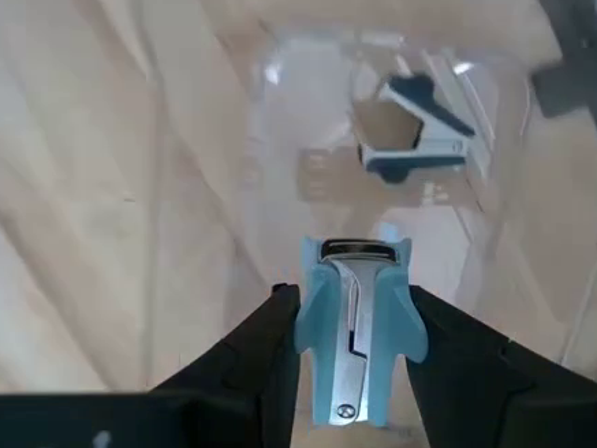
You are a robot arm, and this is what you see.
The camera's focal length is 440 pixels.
From the look of it, the light-blue staple remover at pixel x=350, y=324 is 0.103 metres from the camera.
The image puts point x=478, y=122 at a depth of 0.226 metres.
The camera sees point x=575, y=120 at a depth of 0.219 metres.
From the viewpoint of this photo, point x=93, y=271 is 0.283 metres away.
A straight line from point x=385, y=209 to the light-blue staple remover at pixel x=350, y=324 would be 0.149 metres long.
Point x=0, y=174 and point x=82, y=99 sit about 0.075 metres from each other.
